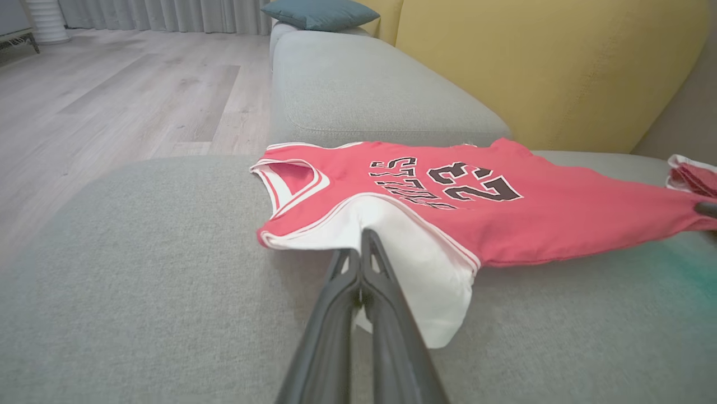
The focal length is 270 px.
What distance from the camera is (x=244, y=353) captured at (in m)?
0.168

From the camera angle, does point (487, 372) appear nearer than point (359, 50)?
Yes

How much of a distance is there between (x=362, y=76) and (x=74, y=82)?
5.960ft

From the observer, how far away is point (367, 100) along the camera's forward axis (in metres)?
0.603

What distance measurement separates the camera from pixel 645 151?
669 mm

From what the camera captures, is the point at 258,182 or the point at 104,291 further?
the point at 258,182

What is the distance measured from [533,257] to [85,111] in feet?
5.824

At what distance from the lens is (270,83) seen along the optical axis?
1.742 m

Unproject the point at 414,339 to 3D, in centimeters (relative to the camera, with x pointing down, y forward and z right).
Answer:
(2.9, 6.3, 1.3)

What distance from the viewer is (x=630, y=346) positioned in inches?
7.60

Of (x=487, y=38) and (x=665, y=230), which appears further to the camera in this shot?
(x=487, y=38)

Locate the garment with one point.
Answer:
(504,208)

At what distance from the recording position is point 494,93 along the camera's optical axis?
0.754m

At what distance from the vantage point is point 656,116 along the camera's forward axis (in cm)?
61.6

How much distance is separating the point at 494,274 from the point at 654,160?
635 mm

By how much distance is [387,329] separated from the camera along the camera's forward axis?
67mm

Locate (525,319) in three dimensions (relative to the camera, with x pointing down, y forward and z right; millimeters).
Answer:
(79, 202, 125)

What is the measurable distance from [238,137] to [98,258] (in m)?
1.051

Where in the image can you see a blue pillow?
(319,13)
